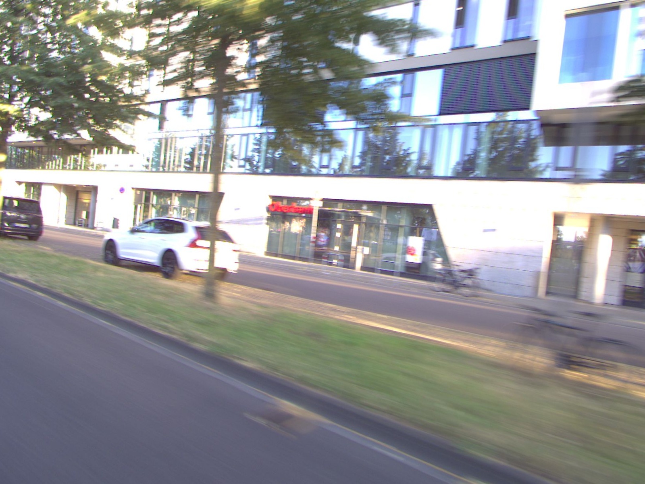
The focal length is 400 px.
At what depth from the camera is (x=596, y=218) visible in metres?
16.4

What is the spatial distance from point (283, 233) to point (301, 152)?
47.8 feet

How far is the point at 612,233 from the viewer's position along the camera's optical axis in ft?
53.5

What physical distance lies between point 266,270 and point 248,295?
665 cm

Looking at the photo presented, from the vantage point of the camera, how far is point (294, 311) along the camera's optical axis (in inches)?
306

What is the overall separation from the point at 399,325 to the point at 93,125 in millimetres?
11295

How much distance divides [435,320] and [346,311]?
7.26 feet

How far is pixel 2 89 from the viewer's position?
11.4 m

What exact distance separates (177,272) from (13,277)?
3391mm

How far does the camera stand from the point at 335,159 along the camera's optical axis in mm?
8993

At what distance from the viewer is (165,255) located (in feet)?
36.3

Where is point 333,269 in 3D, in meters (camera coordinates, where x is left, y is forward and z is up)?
(-0.58, 19.53, -1.30)

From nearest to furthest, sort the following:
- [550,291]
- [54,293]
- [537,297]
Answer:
1. [54,293]
2. [537,297]
3. [550,291]

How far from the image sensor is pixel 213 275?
7.29 meters

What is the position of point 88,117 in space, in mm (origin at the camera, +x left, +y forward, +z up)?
(7973, 14028, 4078)

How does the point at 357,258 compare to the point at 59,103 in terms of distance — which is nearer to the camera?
the point at 59,103

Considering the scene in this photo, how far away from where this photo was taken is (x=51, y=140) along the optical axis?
13537mm

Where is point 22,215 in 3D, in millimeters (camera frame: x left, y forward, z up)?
(13100, 18042, 1107)

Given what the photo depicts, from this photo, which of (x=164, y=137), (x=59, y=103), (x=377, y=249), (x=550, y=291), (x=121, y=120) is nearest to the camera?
(x=59, y=103)

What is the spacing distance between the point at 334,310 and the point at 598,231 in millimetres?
13746

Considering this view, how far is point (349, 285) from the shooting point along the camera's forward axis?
14324 mm

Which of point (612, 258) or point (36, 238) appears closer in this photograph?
point (612, 258)

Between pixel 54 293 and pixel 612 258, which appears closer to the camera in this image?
pixel 54 293
